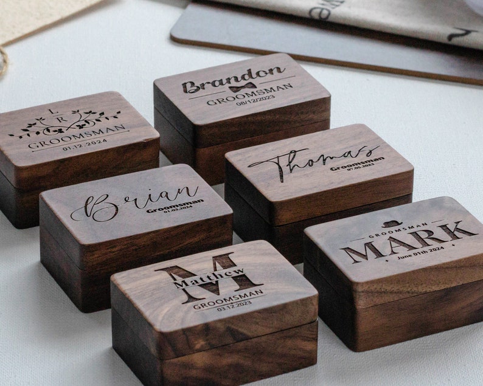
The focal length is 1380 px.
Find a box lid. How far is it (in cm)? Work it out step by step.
Position in the image: (213, 299)
Edges: (112, 308), (313, 288)
Size in pixels = √((313 - 112)² + (308 - 288)²) = 202 px
Actual size ≈ 8.6 cm
Depth = focal length · actual size / size in pixels = 1380 · 8.6 / 202 = 58.8 cm
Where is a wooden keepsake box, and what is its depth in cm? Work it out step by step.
Position in the image: (126, 228)
Edges: (40, 253), (221, 199)
Size in pixels = √((221 - 40)² + (253 - 199)²) = 189 px
Actual size ≈ 8.8 cm
Depth = focal length · actual size / size in pixels = 1380 · 8.8 / 189 = 64.3 cm
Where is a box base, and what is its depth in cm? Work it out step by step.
Position in the image: (98, 279)
Edges: (53, 276), (232, 241)
Size in pixels = √((232 - 53)² + (276 - 241)²) = 182 px
Actual size ≈ 8.4 cm
Depth = focal length · actual size / size in pixels = 1380 · 8.4 / 182 = 63.7 cm
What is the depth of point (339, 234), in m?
0.625
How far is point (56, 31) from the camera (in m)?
0.923
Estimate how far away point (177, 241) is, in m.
0.635
